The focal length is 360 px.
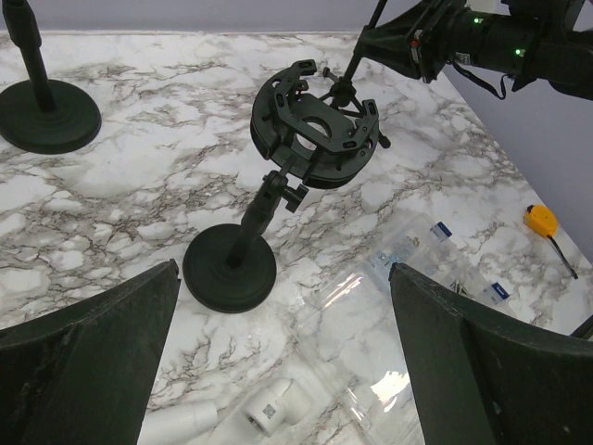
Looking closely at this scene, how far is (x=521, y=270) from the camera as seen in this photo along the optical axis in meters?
0.61

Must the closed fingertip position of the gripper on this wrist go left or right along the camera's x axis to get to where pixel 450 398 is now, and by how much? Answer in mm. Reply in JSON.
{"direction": "right", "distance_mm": 45}

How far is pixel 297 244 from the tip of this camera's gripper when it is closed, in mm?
336

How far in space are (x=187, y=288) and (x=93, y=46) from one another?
0.39 metres

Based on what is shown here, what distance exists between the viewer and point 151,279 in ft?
0.41

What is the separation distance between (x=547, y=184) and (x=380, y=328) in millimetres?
543

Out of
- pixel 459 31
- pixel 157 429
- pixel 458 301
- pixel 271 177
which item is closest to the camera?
pixel 458 301

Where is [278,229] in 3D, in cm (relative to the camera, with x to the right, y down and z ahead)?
(-2.7, 0.3, 48.6)

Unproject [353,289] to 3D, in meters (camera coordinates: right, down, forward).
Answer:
(0.072, 0.083, 0.481)

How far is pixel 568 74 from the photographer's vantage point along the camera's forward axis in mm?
347

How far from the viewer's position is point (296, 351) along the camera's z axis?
0.42m

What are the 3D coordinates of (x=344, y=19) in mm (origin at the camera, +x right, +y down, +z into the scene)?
(95, -437, 757)

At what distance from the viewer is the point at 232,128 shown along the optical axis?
54.0cm

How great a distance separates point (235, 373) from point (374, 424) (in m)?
0.17

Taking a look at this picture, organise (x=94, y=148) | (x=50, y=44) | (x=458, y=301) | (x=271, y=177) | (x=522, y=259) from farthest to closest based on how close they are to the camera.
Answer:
1. (x=522, y=259)
2. (x=50, y=44)
3. (x=94, y=148)
4. (x=271, y=177)
5. (x=458, y=301)

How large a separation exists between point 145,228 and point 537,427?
1.392 feet

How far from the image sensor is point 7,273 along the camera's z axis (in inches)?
13.92

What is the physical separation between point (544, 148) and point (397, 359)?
0.57 meters

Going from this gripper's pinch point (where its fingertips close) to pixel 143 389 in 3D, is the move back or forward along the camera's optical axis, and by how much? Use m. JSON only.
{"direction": "back", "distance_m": 0.032}

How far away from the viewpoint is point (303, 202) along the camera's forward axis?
52.2cm

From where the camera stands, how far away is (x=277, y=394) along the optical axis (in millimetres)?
357

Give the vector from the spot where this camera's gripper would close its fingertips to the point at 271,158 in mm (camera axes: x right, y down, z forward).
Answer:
(-16, -74, 145)

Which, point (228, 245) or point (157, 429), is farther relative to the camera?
point (228, 245)

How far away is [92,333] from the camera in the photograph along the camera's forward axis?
8.8cm

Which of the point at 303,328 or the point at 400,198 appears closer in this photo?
the point at 303,328

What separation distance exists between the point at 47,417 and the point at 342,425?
0.38 m

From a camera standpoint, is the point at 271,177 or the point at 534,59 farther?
the point at 534,59
